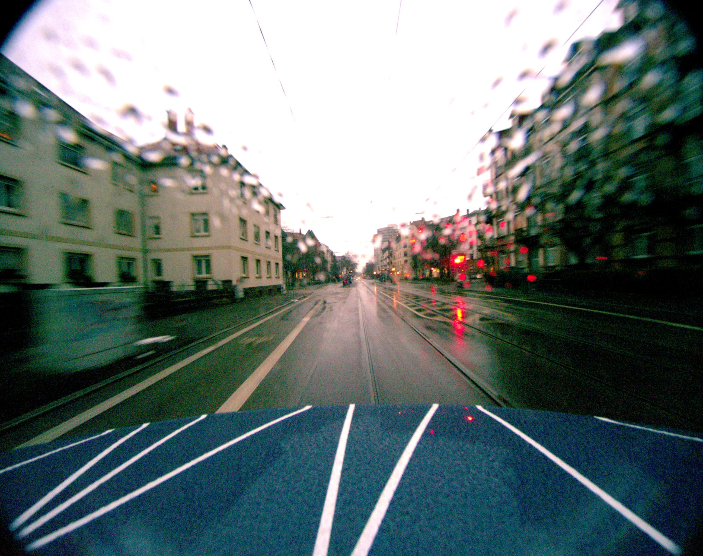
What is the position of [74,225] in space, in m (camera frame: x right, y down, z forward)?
(-14.79, -2.91, 13.10)

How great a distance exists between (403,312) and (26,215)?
1739 centimetres

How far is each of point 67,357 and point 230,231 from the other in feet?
47.5

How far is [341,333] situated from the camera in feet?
24.5

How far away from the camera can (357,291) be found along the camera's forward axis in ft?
87.0

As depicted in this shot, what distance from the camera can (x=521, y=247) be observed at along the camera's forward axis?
85.9 feet

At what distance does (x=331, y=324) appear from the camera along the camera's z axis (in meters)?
9.02

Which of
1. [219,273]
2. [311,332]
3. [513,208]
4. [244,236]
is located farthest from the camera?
[513,208]

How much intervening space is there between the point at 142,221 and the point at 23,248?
6.61 m

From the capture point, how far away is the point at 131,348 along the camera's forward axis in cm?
521

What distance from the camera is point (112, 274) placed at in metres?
14.9

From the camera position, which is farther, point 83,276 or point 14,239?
point 83,276

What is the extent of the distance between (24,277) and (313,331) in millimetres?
13717

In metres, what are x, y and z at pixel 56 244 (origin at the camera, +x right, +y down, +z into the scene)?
(-14.63, -1.79, 12.17)

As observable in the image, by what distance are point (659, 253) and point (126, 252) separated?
32076mm

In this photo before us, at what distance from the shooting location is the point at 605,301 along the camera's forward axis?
9808 mm

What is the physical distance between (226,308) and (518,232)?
27.0 meters

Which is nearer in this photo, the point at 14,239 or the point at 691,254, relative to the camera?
the point at 14,239

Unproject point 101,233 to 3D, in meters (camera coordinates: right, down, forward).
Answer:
(-14.61, -2.74, 14.35)

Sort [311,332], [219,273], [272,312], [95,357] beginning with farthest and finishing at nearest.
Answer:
1. [219,273]
2. [272,312]
3. [311,332]
4. [95,357]

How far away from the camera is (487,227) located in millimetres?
67231

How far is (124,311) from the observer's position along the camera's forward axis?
5272 millimetres

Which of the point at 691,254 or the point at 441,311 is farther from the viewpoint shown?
the point at 691,254
